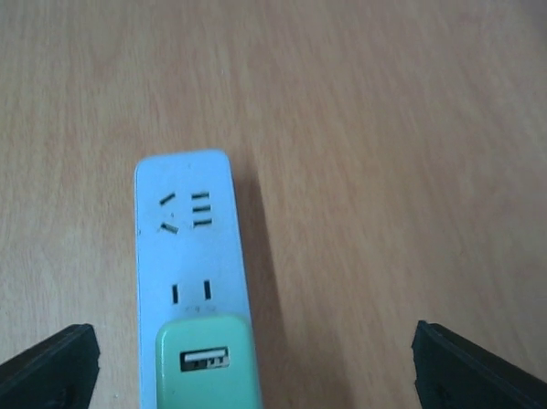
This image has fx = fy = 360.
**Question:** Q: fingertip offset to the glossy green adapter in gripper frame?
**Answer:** 1.2 cm left, 0.3 cm down, 0.5 cm back

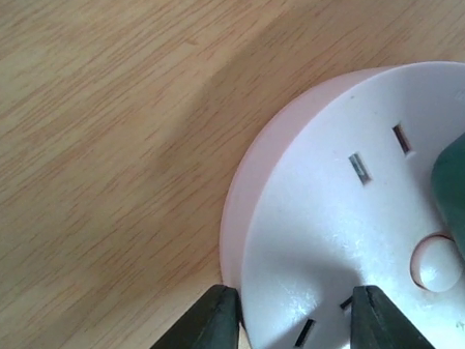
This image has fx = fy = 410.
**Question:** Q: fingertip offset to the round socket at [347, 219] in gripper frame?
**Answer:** 1.2 cm right, 2.1 cm up, 0.6 cm forward

